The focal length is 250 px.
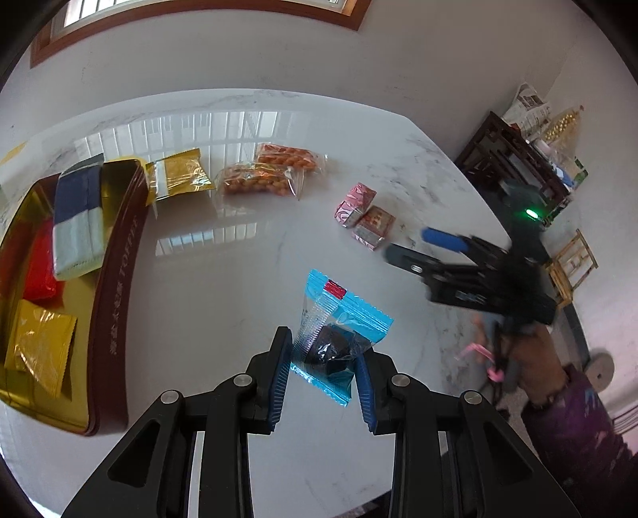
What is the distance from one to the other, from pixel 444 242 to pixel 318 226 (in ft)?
0.492

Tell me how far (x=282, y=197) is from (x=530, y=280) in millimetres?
258

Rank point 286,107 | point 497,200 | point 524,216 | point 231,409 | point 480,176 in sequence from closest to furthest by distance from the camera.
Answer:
point 231,409, point 524,216, point 286,107, point 480,176, point 497,200

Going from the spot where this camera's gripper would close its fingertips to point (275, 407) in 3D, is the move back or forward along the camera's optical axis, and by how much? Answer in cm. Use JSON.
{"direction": "back", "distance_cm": 5.5}

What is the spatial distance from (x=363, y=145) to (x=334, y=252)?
265 millimetres

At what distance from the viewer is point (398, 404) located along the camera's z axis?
0.226ft

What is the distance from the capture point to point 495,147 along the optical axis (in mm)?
1631

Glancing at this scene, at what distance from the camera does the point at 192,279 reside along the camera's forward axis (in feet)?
0.616

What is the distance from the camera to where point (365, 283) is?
0.237 meters

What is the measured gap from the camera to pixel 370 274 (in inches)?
9.64

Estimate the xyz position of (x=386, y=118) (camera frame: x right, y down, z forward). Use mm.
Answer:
(177, -404, 545)

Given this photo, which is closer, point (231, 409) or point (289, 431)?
point (231, 409)

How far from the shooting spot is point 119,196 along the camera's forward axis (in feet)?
0.626

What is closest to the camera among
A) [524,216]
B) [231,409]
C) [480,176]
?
[231,409]

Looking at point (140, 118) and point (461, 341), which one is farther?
point (140, 118)

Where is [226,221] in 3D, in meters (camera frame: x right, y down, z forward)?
(-0.093, -0.048, 0.228)

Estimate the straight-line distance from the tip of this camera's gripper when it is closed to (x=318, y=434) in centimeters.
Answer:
9.1

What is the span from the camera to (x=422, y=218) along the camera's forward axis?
32.7cm

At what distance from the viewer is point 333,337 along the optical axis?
0.101m

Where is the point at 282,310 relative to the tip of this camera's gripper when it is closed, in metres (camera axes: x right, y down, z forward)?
(-0.030, -0.001, 0.068)

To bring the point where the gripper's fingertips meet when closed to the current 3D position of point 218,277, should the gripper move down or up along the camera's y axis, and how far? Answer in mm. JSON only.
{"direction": "up", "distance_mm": 28}

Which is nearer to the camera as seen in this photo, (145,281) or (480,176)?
(145,281)

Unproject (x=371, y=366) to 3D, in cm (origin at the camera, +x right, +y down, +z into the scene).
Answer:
(2.0, 3.7, 8.8)

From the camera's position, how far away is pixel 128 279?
0.520ft

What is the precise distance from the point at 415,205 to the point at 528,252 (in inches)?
8.87

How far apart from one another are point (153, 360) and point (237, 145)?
291 mm
